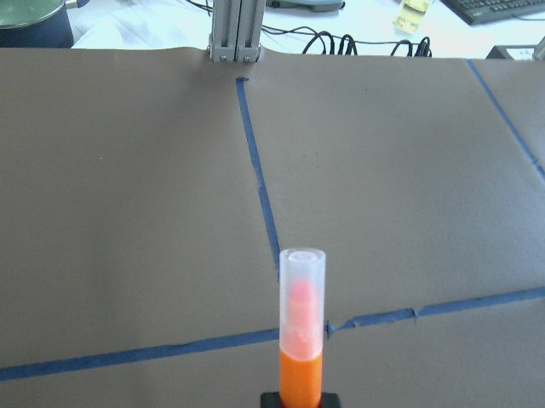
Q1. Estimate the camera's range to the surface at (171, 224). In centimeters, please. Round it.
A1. Estimated at 40 centimeters.

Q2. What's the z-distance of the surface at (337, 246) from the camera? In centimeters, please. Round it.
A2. It's 42 centimeters away.

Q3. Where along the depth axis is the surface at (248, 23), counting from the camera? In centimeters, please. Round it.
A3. It's 51 centimeters away.

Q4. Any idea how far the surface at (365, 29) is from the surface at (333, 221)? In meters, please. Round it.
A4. My estimate is 0.59 meters.

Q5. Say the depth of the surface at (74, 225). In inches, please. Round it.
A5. Looks like 15 inches.

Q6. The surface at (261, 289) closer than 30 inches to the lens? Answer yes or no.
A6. Yes

